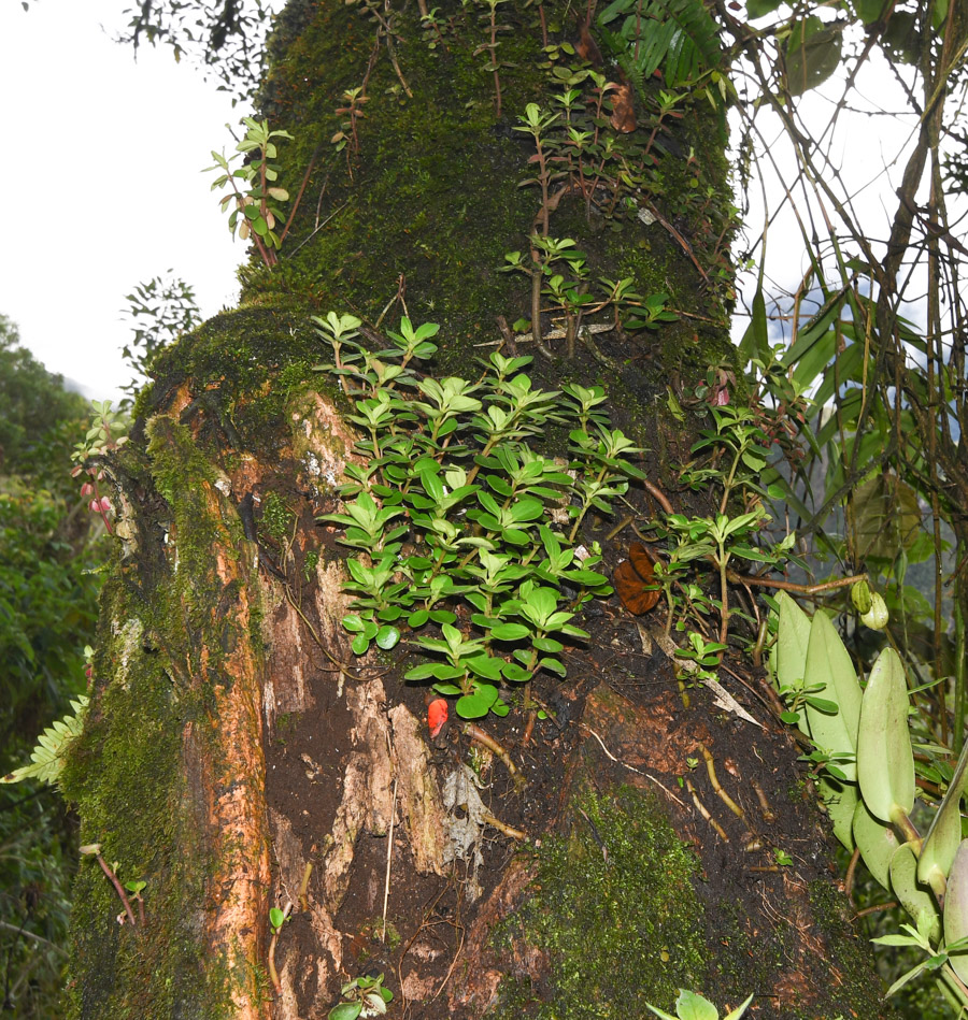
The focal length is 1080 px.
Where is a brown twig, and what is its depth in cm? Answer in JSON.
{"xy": [717, 785], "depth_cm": 67.8}
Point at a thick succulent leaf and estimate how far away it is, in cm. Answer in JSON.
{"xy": [885, 741], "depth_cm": 68.3}
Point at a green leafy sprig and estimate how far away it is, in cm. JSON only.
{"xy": [470, 513], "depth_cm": 71.1}
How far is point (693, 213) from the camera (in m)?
0.944
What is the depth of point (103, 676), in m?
0.737
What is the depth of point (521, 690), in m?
0.697
